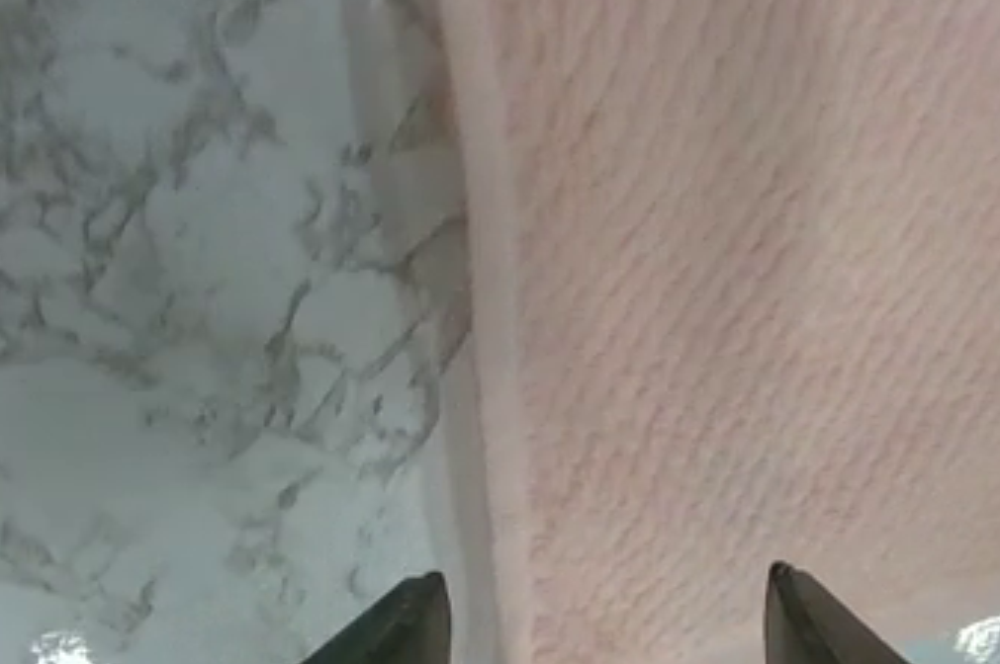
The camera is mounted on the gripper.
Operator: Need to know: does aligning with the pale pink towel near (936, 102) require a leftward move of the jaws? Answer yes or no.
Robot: No
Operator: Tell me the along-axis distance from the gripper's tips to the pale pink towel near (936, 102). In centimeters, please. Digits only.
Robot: 7.5
